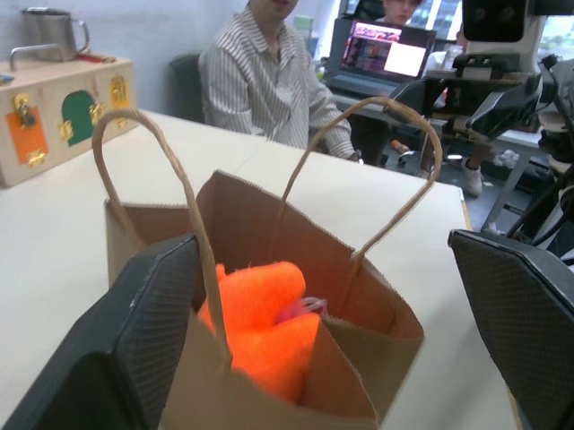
Question: Which one is more distant from the lens: point (505, 304) or point (263, 152)?
Answer: point (263, 152)

Question: Check: point (383, 62) nearer than 30 in to camera? (yes/no)
Answer: No

Question: Between point (230, 102) and point (488, 13), what's closest to the camera?
Answer: point (488, 13)

